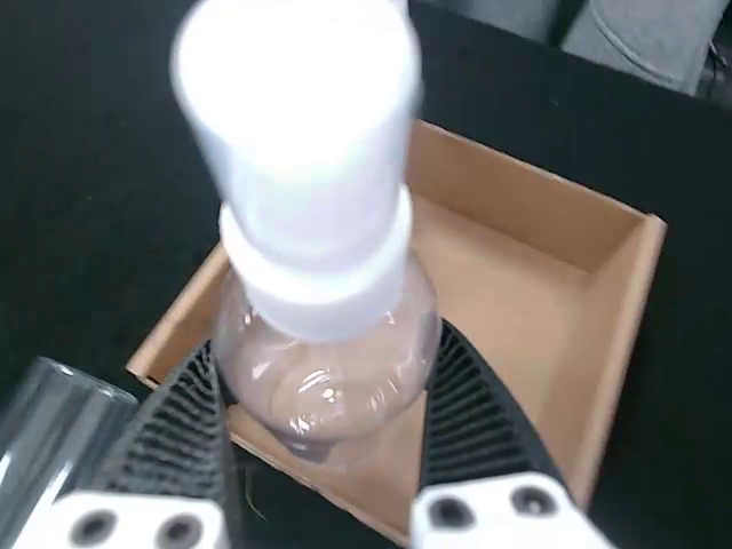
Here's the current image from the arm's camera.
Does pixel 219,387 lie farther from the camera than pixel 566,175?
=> No.
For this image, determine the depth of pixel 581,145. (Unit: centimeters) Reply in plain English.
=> Pixel 581,145 appears at a camera distance of 29.2 centimeters.
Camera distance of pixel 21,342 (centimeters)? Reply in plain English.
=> From where the picture was taken, pixel 21,342 is about 24.8 centimeters away.
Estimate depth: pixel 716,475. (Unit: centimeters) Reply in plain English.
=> From the viewpoint of this photo, pixel 716,475 is 21.7 centimeters away.
